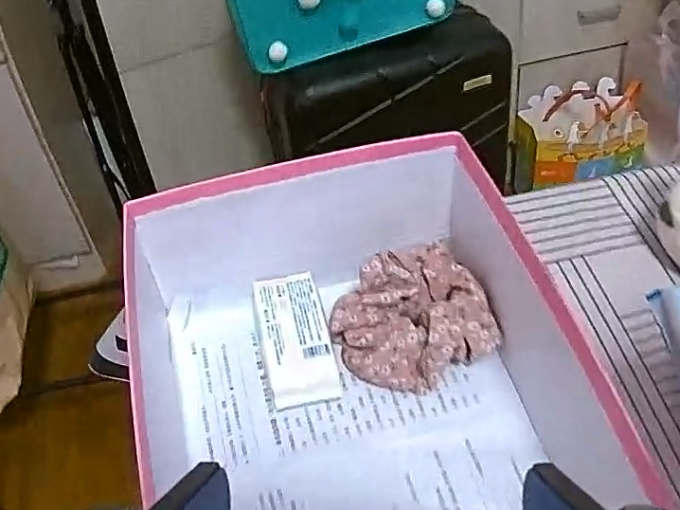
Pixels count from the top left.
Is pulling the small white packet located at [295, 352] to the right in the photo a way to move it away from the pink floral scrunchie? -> no
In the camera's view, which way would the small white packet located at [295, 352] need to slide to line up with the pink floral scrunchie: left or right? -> right
